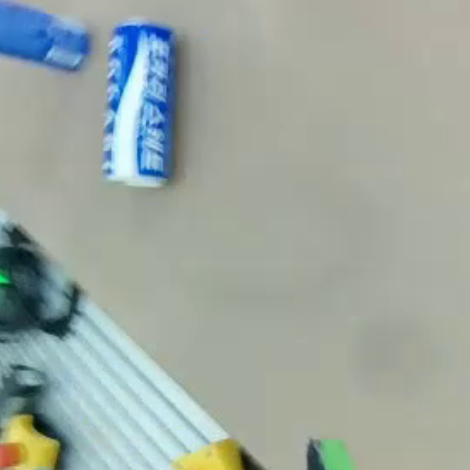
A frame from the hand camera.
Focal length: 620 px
- the blue can near (139,131) est. width (millimetres): 51
- distance camera to the blue can near (139,131) (millimetres): 479
